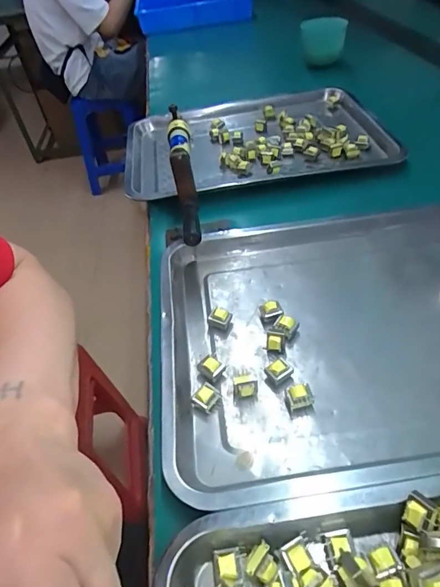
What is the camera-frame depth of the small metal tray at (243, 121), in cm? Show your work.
Opposite edges: (124, 187), (403, 147)
Physical span across the view ≈ 44.6 cm
Apparent span = sqrt((403 - 124)^2 + (187 - 147)^2) = 282 px
Focal length ≈ 420 px
Depth = focal length * physical span / apparent span = 420 * 44.6 / 282 = 66.4 cm
